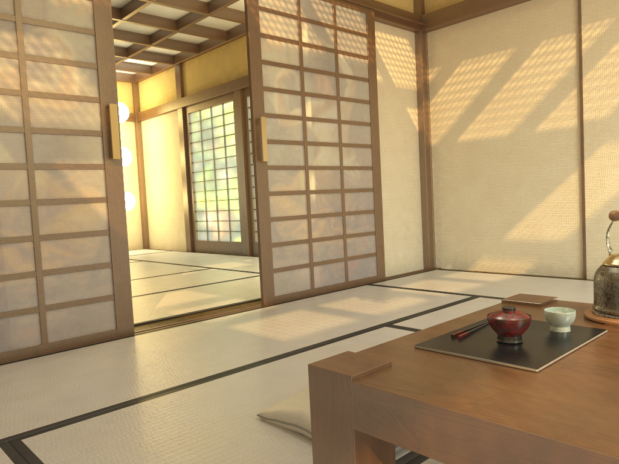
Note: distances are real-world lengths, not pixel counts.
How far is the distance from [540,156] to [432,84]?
125 cm

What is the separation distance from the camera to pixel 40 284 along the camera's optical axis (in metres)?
2.71

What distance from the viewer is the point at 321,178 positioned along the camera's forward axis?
13.3ft

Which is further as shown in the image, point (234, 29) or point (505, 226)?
point (234, 29)

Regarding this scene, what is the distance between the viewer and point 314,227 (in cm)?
402

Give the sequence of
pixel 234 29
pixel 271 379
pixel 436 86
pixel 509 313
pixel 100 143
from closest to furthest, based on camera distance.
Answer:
pixel 509 313
pixel 271 379
pixel 100 143
pixel 436 86
pixel 234 29

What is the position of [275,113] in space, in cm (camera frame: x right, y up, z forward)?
(-24, 83, 376)

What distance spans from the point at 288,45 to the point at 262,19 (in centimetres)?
27

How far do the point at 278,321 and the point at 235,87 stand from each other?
15.5ft

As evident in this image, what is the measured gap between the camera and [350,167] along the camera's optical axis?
4.28 metres

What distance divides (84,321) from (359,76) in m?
2.80

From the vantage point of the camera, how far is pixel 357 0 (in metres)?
4.37

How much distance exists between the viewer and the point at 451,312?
318cm

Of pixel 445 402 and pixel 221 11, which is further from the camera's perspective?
pixel 221 11

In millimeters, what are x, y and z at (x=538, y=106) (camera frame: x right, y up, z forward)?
(1854, 1014, 4332)

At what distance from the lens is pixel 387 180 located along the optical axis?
4.77m

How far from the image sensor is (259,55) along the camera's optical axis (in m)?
3.64

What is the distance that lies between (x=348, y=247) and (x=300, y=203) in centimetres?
62

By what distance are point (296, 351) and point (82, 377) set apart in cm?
94

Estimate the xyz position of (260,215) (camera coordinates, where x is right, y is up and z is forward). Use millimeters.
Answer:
(-336, 114, 3661)

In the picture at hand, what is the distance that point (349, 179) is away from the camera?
4279 millimetres

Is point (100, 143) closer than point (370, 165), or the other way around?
point (100, 143)

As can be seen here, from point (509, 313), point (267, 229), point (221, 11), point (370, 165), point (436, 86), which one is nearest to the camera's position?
point (509, 313)
